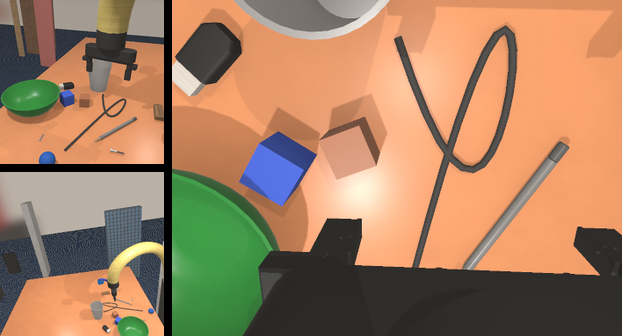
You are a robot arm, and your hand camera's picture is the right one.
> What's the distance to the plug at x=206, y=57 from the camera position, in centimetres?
21.3
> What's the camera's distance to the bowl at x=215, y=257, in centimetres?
28.5
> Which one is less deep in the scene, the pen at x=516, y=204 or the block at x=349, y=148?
block
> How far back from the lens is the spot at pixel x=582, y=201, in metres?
0.258
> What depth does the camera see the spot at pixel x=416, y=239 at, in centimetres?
27.5
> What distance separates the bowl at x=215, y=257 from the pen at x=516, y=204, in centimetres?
26.0
